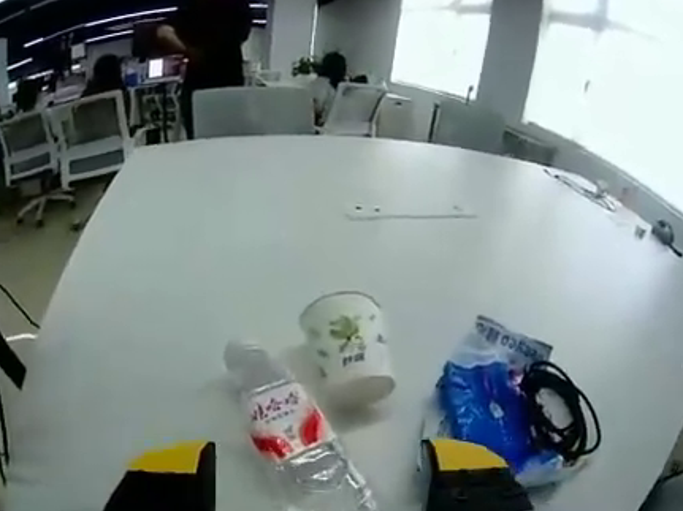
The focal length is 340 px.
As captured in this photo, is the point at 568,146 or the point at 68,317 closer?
the point at 68,317

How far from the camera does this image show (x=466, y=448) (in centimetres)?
8.1

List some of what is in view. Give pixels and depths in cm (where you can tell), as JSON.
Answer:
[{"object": "thin flat strip", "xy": [409, 214], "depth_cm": 60.6}, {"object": "black coiled cable", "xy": [566, 408]}, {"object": "blue snack packet", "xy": [487, 404], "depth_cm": 24.9}, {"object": "paper cup", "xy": [349, 345], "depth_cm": 24.5}, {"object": "white tabletop", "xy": [232, 238], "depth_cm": 45.8}, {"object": "clear water bottle", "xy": [306, 451]}]

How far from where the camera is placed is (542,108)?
2.353 meters

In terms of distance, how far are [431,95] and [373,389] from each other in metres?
4.070

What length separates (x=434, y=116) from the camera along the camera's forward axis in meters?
3.205

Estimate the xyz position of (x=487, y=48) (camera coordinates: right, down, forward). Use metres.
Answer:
(1.479, -2.130, 2.662)

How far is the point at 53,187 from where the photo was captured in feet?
6.876

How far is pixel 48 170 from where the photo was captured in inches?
68.62

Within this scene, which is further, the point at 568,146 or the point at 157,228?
the point at 568,146

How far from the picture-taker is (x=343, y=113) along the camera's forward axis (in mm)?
2415

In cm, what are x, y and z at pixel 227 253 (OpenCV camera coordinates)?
(-15.0, -0.4, 42.2)

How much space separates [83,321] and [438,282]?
43.9 cm

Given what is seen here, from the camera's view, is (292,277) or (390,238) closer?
(292,277)

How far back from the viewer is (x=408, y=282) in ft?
1.382

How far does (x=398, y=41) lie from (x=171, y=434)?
5.111 m

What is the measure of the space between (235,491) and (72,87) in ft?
11.913

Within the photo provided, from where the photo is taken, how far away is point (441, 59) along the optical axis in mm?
3436
